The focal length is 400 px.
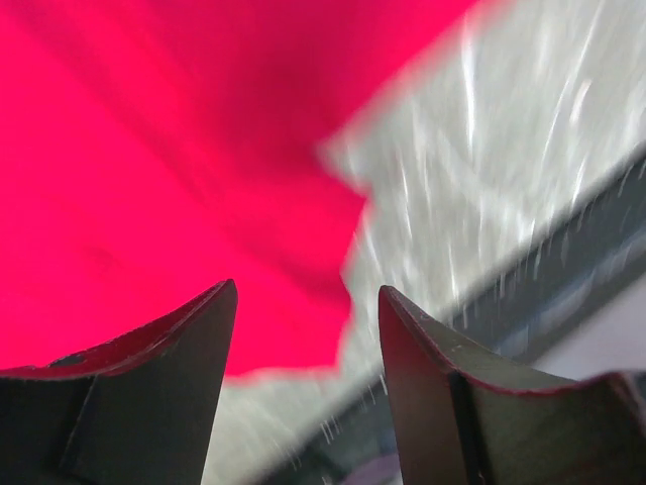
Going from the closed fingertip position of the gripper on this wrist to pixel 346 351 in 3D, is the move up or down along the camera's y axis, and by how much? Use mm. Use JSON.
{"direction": "down", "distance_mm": 62}

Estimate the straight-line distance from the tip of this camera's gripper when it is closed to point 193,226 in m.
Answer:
0.099

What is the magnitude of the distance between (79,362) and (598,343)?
0.448 metres

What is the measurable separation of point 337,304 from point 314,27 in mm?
168

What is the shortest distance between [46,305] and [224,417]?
0.147 m

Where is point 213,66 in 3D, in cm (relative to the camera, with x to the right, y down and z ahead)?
(-5.1, -8.4, 18.4)

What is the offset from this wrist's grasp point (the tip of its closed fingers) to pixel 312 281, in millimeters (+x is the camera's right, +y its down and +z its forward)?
(0, 6, 107)

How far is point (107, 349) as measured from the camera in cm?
8.4

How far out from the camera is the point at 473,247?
0.940ft

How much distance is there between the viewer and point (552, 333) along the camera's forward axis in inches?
13.86

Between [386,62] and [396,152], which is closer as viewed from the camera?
[386,62]

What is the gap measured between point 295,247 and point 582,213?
22.6 centimetres

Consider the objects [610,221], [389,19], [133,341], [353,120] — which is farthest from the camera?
[610,221]

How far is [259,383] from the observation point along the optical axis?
0.289 meters

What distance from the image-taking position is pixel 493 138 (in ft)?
0.820

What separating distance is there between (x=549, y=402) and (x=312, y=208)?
0.197m

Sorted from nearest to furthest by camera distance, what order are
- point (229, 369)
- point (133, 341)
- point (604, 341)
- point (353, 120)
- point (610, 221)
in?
point (133, 341) → point (353, 120) → point (229, 369) → point (610, 221) → point (604, 341)

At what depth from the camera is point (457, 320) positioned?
0.316 meters

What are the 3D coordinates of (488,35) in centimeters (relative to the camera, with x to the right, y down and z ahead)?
(9.3, -11.7, 21.9)

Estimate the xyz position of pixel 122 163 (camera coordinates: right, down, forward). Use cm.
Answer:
(-9.7, -4.0, 19.2)

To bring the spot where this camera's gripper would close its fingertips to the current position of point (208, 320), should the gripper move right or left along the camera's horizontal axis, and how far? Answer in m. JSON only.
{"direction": "left", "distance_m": 0.027}

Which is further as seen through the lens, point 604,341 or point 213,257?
point 604,341

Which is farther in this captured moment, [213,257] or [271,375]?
[271,375]

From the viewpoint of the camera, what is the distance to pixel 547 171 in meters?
0.274

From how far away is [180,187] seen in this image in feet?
0.675

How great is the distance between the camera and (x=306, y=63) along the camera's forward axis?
193 millimetres

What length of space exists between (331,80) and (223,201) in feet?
0.280
